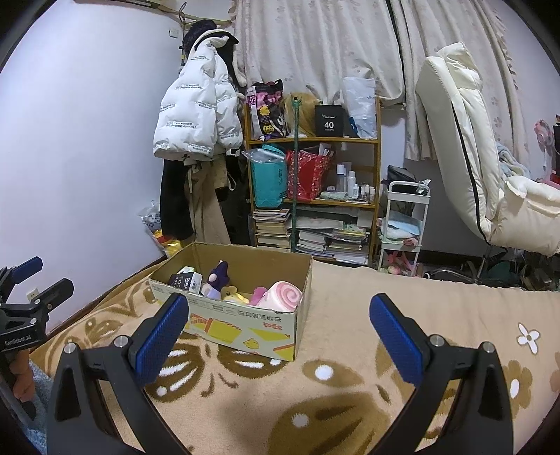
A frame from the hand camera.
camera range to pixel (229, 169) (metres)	1.238
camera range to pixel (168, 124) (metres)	0.760
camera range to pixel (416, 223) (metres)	0.928
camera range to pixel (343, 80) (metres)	0.852
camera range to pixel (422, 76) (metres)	0.595
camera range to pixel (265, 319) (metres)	0.253
